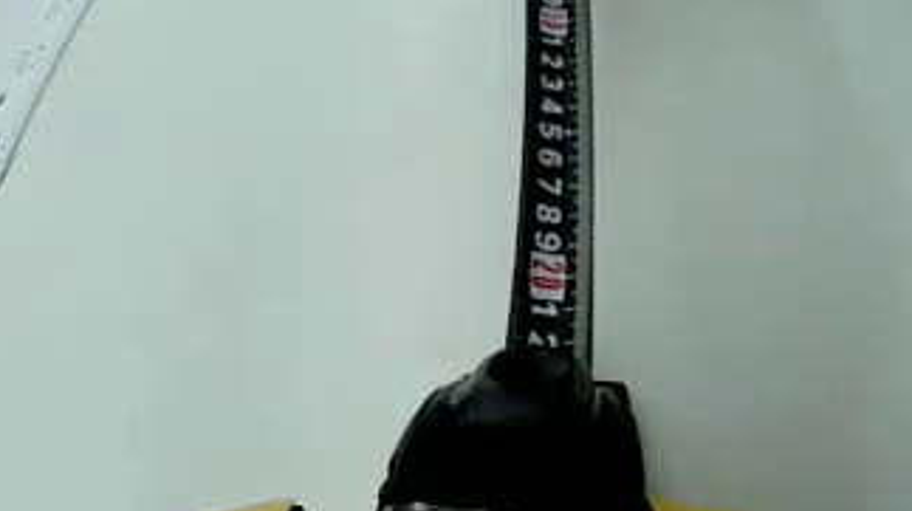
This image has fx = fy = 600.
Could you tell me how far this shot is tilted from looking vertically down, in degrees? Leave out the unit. 25
